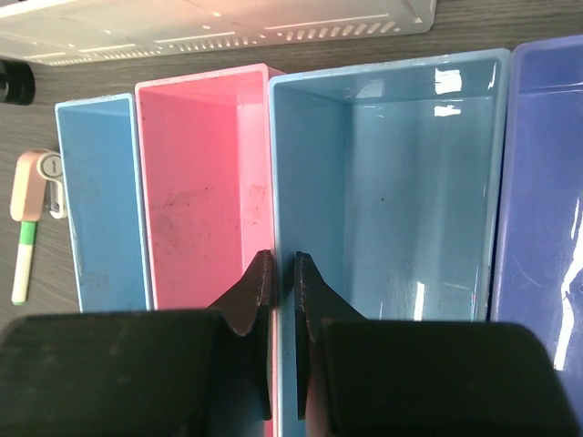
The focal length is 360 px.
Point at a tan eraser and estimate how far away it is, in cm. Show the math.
Pixel: (27, 202)
Edge pixels: (25, 220), (33, 151)
Size in pixels = √((33 − 25)² + (220 − 151)²) = 69 px
True size ≈ 6.2 cm
Depth = focal length × true size ÷ size in pixels = 360 × 6.2 ÷ 69 = 32.3 cm
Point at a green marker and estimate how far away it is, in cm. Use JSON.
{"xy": [27, 240], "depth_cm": 38.2}
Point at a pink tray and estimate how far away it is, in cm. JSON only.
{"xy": [203, 123], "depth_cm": 18.9}
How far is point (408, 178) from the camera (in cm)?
17.1
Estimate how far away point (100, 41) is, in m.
0.218
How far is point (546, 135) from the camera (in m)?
0.144
